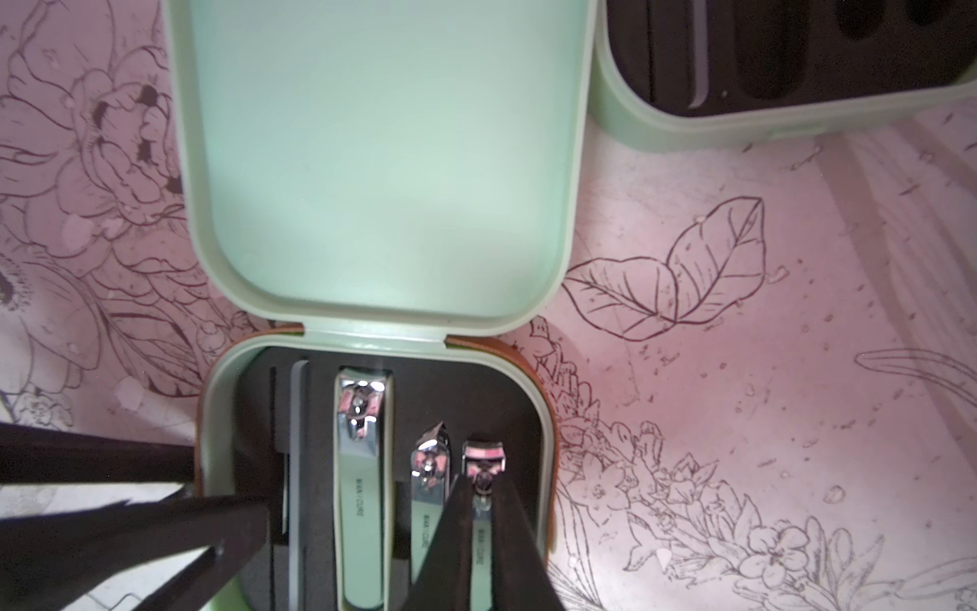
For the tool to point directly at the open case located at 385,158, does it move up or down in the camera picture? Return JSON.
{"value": "up"}
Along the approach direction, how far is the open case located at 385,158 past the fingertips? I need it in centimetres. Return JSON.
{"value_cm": 3.7}
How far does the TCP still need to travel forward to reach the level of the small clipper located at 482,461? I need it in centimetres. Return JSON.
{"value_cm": 1.0}
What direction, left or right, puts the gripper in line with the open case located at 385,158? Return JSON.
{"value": "left"}
